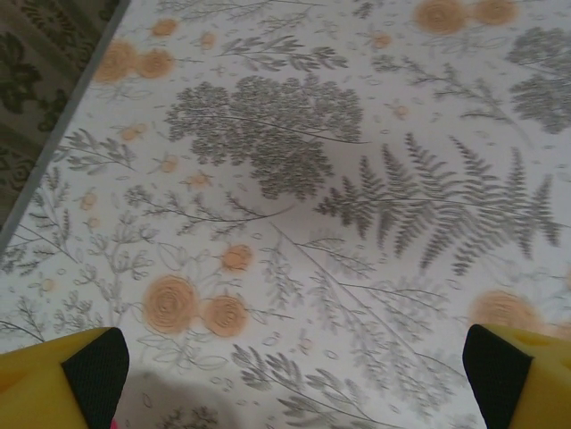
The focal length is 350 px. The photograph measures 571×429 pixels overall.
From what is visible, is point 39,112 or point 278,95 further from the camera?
point 39,112

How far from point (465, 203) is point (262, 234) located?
0.140m

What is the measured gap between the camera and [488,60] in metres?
0.262

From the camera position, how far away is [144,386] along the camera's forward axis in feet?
0.743

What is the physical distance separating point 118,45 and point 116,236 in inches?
7.05

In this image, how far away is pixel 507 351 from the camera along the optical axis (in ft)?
0.247

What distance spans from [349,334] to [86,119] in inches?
10.72

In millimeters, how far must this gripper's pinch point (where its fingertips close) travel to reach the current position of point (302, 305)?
138

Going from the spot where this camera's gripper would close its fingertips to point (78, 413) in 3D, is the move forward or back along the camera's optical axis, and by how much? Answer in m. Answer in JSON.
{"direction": "back", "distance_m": 0.019}

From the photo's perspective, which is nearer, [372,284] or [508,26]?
[372,284]

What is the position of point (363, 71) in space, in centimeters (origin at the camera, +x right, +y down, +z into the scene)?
(5.9, -11.3, 27.3)

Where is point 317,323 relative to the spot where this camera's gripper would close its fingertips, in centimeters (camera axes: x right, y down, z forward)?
(1.7, 3.6, 13.1)

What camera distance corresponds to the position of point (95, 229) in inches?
10.34

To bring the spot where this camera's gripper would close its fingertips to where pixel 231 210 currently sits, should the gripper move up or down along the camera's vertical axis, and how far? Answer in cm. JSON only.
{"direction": "up", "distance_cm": 3.8}

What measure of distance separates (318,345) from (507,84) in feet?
0.760

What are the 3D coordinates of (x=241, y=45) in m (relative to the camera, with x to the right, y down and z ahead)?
(-0.040, -0.145, 0.295)

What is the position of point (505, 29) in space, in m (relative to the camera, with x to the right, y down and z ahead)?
(0.169, -0.144, 0.268)

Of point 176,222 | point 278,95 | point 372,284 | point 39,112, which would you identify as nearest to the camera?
point 372,284

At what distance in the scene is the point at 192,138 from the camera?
27.5 centimetres

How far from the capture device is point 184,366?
227 millimetres

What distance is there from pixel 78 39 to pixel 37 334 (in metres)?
0.290

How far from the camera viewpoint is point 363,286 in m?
0.227

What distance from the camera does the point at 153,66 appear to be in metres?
0.300

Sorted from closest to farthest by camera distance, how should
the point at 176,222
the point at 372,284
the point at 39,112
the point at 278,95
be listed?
the point at 372,284 < the point at 176,222 < the point at 278,95 < the point at 39,112

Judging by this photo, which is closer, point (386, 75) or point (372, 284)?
point (372, 284)

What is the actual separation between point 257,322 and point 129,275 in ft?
0.326

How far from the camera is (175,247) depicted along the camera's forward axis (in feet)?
0.823
